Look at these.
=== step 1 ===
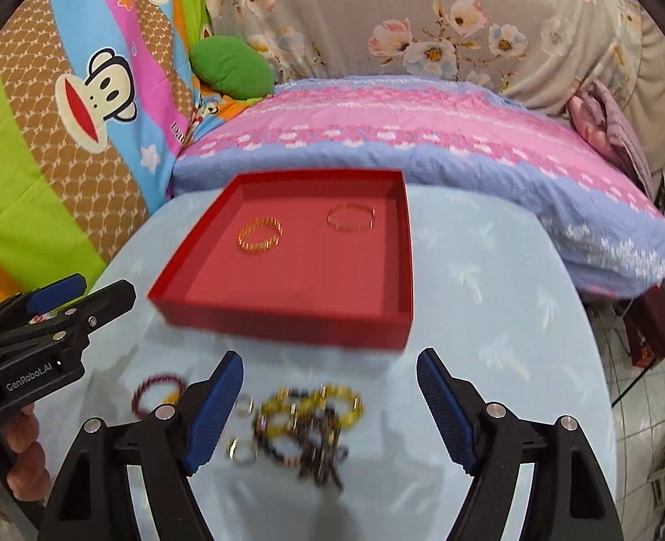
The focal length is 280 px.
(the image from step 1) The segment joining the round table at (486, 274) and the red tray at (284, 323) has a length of 9in.
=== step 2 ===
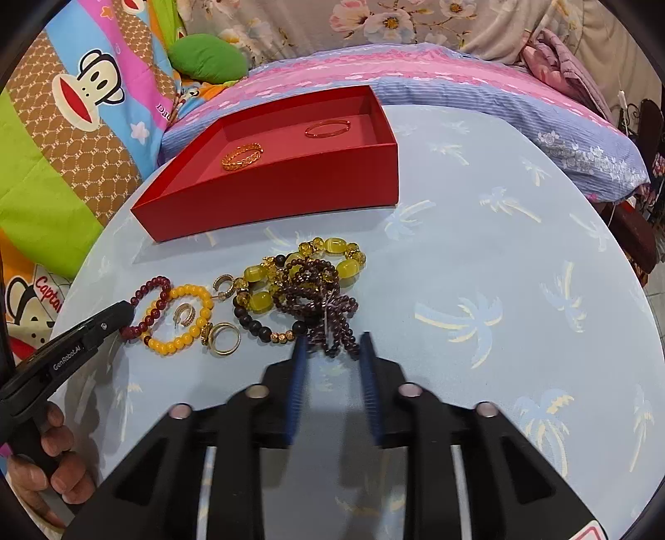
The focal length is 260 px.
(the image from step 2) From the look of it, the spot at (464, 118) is 11in from the camera.
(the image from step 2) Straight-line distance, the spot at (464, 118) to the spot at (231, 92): 24in.
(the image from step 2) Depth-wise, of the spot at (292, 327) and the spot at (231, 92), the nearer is the spot at (292, 327).
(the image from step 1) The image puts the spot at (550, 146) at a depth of 20in.
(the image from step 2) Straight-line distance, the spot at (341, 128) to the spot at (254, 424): 13in.
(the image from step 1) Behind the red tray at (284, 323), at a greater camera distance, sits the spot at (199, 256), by 4in.
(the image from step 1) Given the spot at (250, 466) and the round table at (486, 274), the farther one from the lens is the round table at (486, 274).
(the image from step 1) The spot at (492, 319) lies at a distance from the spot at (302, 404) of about 7in.
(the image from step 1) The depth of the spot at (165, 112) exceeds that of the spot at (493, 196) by 4in.
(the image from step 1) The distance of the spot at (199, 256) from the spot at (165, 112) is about 17in.
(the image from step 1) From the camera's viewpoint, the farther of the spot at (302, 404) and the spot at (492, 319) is the spot at (492, 319).
